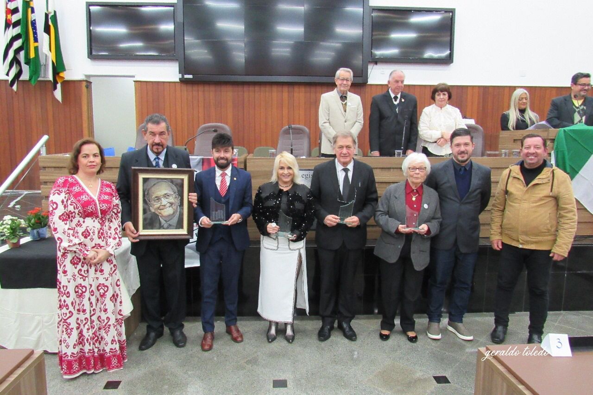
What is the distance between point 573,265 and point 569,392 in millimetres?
2886

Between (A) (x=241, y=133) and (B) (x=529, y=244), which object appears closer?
(B) (x=529, y=244)

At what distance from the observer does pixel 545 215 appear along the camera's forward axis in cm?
284

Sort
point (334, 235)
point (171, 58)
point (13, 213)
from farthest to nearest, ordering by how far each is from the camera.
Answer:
point (171, 58) > point (13, 213) > point (334, 235)

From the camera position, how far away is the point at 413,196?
3.02 m

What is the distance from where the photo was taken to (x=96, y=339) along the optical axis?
2.55 m

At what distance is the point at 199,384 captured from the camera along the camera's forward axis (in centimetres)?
247

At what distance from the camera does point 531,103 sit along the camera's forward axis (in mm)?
7844

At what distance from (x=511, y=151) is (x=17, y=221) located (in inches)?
176

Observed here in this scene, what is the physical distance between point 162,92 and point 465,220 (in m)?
6.02

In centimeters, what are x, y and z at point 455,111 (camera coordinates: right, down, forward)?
(171, -93, 433)

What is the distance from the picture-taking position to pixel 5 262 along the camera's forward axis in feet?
8.88

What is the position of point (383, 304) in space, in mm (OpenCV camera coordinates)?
(682, 844, 3152)

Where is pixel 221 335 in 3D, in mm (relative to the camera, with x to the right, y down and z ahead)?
(-587, 1080, 3131)

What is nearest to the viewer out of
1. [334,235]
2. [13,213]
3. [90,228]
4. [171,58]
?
[90,228]

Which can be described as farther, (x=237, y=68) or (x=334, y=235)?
(x=237, y=68)

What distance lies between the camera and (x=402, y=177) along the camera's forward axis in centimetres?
379

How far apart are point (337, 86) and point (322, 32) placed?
3.28 metres

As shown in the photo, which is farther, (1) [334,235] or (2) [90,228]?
(1) [334,235]

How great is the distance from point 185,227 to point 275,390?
1192 mm

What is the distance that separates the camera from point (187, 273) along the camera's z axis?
3438mm

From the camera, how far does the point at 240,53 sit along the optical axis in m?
7.06

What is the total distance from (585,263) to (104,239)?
400 cm
